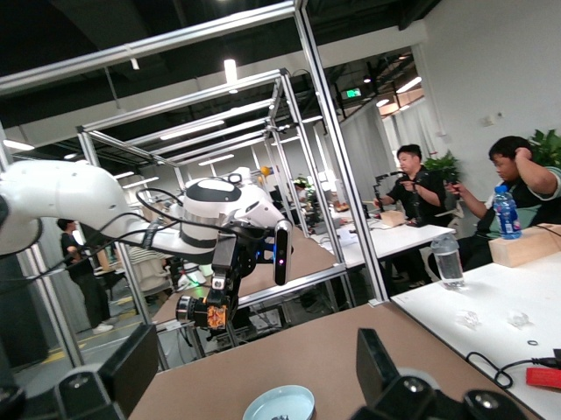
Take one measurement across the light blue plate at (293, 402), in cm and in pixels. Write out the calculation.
Actual size ≈ 16.1 cm
Edge pixels: (252, 402), (314, 402)
Size in pixels = 314 − 252 = 62 px
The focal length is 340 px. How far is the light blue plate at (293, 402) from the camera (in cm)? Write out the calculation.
Distance = focal length × actual size ÷ size in pixels = 340 × 16.1 ÷ 62 = 88.3 cm
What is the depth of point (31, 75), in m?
1.115
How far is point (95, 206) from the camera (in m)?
0.631
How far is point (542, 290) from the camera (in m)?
1.052
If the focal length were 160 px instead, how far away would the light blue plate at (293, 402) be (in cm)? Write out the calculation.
Distance = focal length × actual size ÷ size in pixels = 160 × 16.1 ÷ 62 = 41.5 cm
